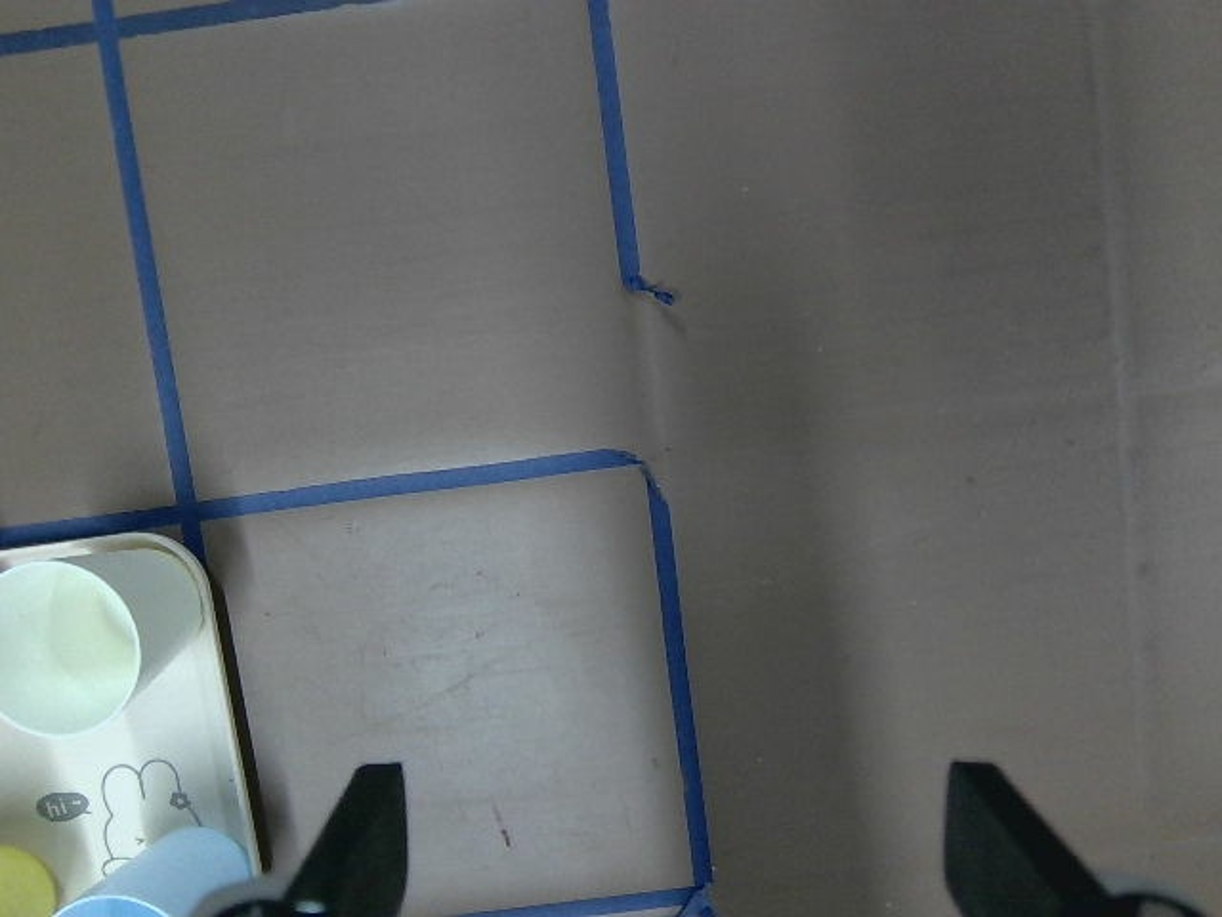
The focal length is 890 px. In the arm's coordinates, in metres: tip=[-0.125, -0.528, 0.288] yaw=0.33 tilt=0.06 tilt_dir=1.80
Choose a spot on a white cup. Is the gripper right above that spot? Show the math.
White cup: at (90, 621)
Going straight down, the gripper lands at: (641, 545)
Error right in the picture ≈ -0.287 m
Error up in the picture ≈ -0.035 m
Picture right, in the arm's axes = (cos(yaw), sin(yaw)) = (cos(0.33), sin(0.33)) = (0.946, 0.324)
Picture up, in the arm's axes = (-sin(yaw), cos(yaw)) = (-0.324, 0.946)
Move = error right × picture right + error up × picture up = -0.287 × (0.946, 0.324) + (-0.035) × (-0.324, 0.946) = (-0.260, -0.126) m
Goal = tip + move = (-0.125, -0.528) + (-0.260, -0.126) = (-0.385, -0.654) m
Length of the move = √((-0.260)² + (-0.126)²) = 0.289 m
Lined up (within 0.02 m)? 0.289 ≥ 0.02, so no
